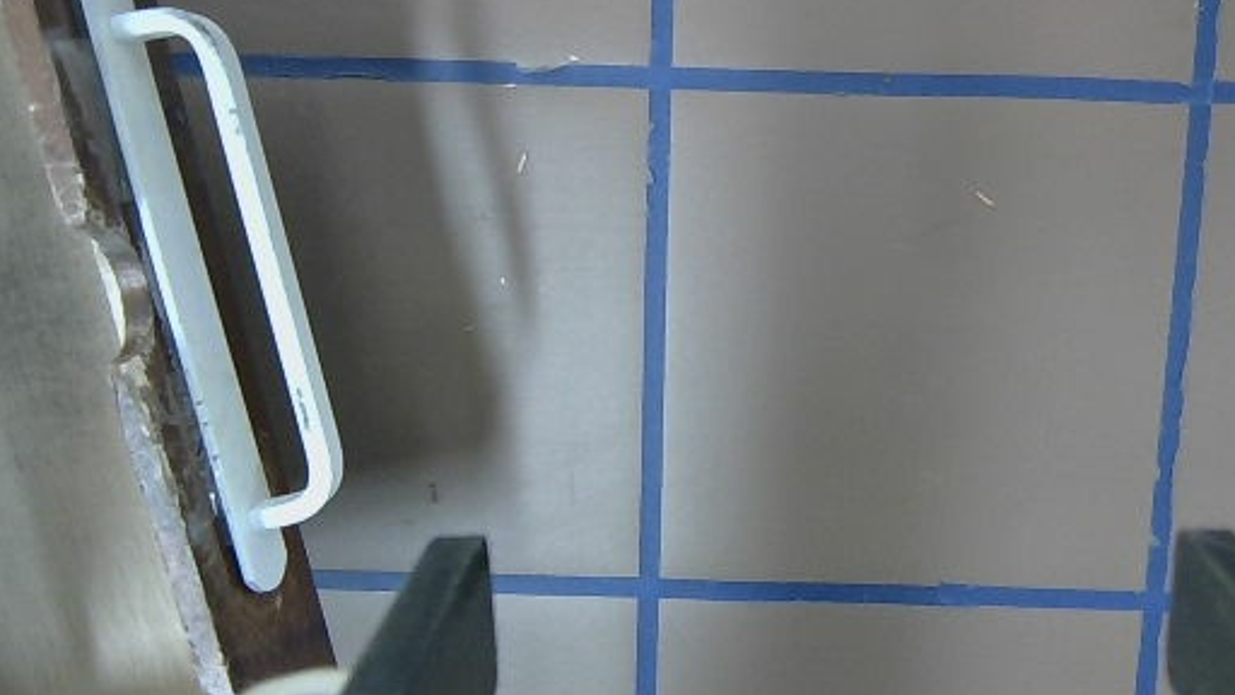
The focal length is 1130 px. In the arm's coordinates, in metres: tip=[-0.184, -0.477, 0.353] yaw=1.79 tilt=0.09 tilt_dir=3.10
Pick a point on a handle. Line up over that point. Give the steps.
Handle: pixel (119, 27)
Going straight down, the gripper lands at: (775, 281)
Offset right in the image ≈ -0.200 m
Offset up in the image ≈ 0.099 m
Image right, in the arm's axes = (cos(yaw), sin(yaw)) = (cos(1.79), sin(1.79)) = (-0.217, 0.976)
Image up, in the arm's axes = (-sin(yaw), cos(yaw)) = (-0.976, -0.217)
Move = offset right × image right + offset up × image up = -0.200 × (-0.217, 0.976) + 0.099 × (-0.976, -0.217) = (-0.053, -0.217) m
Goal = tip + move = (-0.184, -0.477) + (-0.053, -0.217) = (-0.237, -0.694) m
Length of the move = √((-0.053)² + (-0.217)²) = 0.223 m
Already lined up (within 0.02 m)? 0.223 ≥ 0.02, so no
